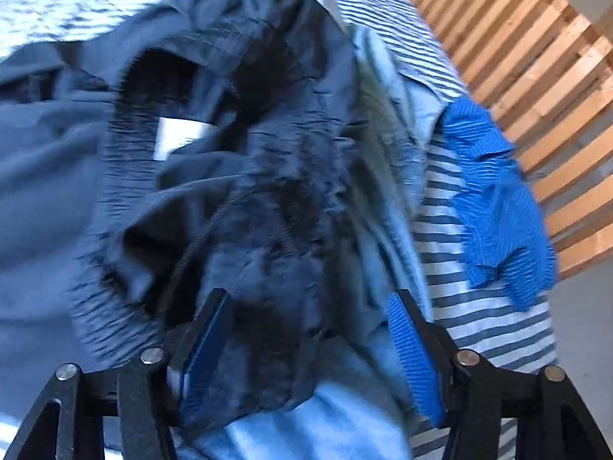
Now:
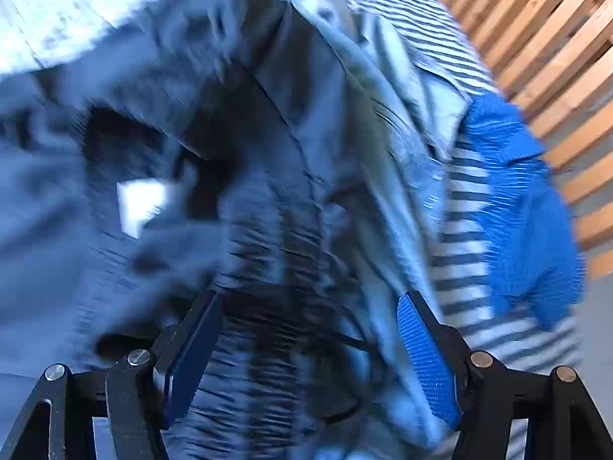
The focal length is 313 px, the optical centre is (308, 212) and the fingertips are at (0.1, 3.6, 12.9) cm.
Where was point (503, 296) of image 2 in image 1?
[477, 267]
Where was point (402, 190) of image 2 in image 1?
[387, 166]
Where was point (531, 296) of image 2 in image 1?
[503, 274]
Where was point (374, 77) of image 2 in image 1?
[367, 72]
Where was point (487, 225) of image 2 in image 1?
[461, 208]
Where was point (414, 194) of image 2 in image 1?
[397, 171]
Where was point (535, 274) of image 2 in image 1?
[506, 250]
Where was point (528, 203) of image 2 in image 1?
[498, 192]
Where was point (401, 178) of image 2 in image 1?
[386, 157]
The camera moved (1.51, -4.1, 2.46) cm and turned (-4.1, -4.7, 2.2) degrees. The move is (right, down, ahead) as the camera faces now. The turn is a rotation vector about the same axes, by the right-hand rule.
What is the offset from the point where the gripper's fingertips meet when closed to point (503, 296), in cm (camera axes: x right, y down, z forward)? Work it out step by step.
Same point in image 1: (477, 267)
Lens distortion: too large to triangulate
Estimated depth: about 22.2 cm
Right of the camera: about 16.6 cm
Down from the camera: about 7.2 cm
Offset = (right, down, depth) - fingertips = (16.6, 7.2, 22.2) - (0.1, 3.6, 12.9) = (16.5, 3.6, 9.3) cm
Between the fingers? no
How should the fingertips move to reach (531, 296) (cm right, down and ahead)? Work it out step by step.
Same point in image 1: (503, 274)
Lens distortion: too large to triangulate
Estimated depth: about 22.4 cm
Right of the camera: about 20.2 cm
Down from the camera: about 7.7 cm
Offset = (right, down, depth) - fingertips = (20.2, 7.7, 22.4) - (0.1, 3.6, 12.9) = (20.1, 4.1, 9.5) cm
Between the fingers? no
